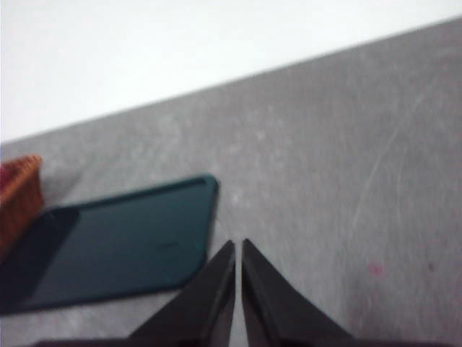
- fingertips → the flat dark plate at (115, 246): 27.2 cm.
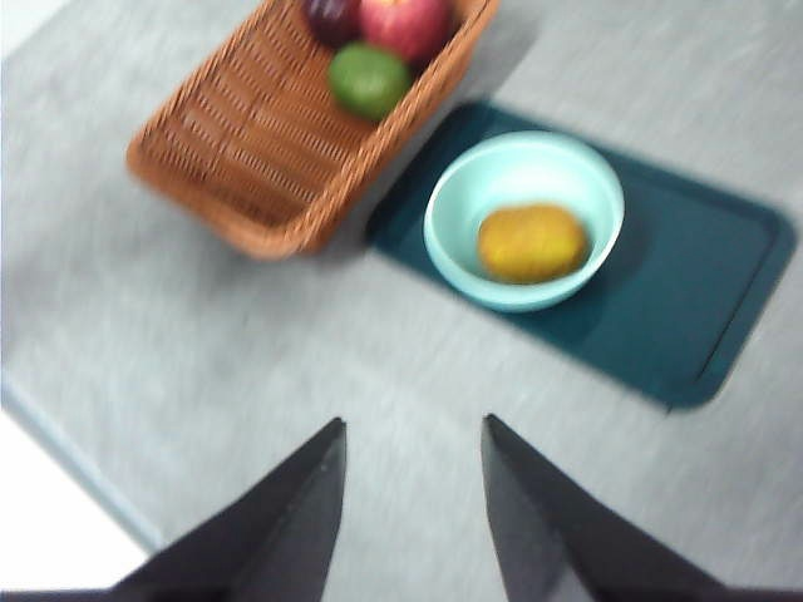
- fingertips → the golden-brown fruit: 25.4 cm.
